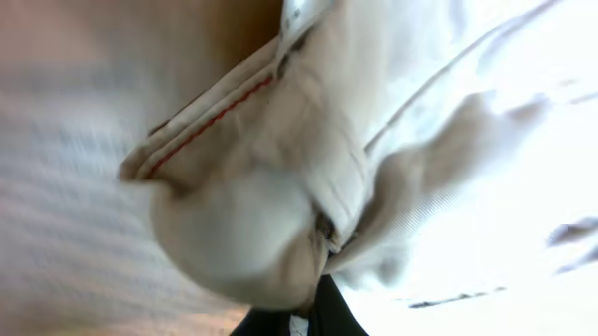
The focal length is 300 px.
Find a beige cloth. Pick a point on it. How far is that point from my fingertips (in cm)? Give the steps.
Where the fingertips would meet: at (298, 276), depth ≈ 9.5 cm
Beige cloth: at (364, 129), depth ≈ 9.3 cm
Ahead = object depth - fingertip depth = 9.3 - 9.5 = -0.2 cm
Right of the fingertips ≈ 2.0 cm
Down from the fingertips ≈ -4.6 cm
Total distance = √(ahead² + right² + down²) = √((-0.2)² + 2.0² + (-4.6)²) = 5.0 cm
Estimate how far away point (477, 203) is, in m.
0.110
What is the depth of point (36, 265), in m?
0.097
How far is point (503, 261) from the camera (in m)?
0.132
